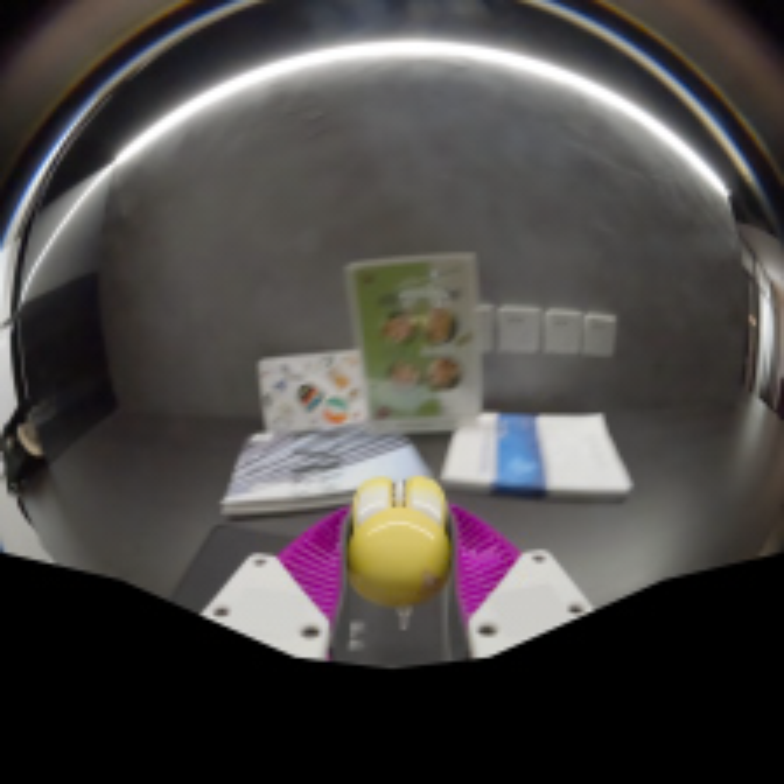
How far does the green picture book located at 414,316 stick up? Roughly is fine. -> Approx. 12 inches
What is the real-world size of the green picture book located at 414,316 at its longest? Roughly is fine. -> Approx. 12 inches
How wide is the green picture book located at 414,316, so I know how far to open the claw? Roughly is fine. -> Approx. 8 inches
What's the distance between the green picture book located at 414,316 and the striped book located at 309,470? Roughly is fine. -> Approx. 12 inches
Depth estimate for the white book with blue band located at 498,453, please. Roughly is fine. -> Approx. 18 inches
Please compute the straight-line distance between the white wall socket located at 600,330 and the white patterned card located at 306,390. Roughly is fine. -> Approx. 25 inches
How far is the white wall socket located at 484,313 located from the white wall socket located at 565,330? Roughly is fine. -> Approx. 7 inches
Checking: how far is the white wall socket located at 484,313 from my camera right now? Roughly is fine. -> Approx. 22 inches
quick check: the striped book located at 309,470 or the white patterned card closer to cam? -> The striped book
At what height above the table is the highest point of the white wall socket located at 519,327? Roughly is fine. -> Approx. 9 inches
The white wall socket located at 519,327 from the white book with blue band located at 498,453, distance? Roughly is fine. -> Approx. 10 inches
